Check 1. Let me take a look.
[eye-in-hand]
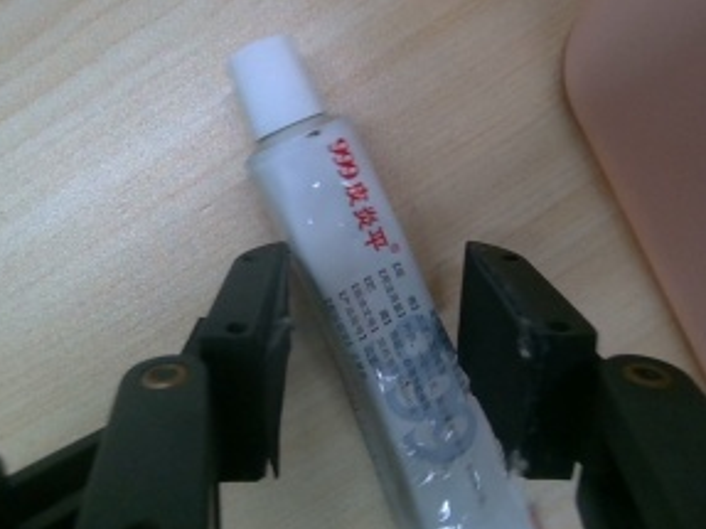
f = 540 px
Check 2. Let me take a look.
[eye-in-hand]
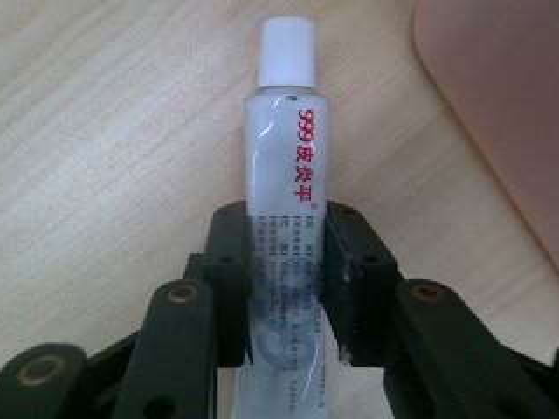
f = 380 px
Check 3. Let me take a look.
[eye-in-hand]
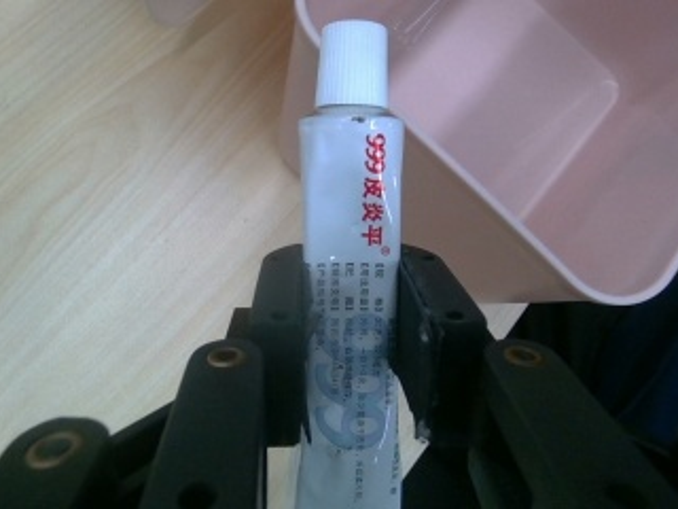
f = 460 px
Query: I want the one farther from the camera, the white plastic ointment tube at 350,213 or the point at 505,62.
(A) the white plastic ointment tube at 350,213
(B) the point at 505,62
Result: B
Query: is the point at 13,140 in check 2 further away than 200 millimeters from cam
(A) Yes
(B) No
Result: B
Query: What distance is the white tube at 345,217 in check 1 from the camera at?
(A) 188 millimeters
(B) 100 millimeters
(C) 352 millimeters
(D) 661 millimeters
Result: B
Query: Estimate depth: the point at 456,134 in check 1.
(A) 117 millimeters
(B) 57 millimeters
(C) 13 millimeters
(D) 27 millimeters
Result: A
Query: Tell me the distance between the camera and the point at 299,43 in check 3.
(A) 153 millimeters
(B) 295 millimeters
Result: A
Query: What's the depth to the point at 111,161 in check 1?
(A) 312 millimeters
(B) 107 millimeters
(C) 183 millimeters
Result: B
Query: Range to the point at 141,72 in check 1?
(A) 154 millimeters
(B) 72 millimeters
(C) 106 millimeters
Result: C
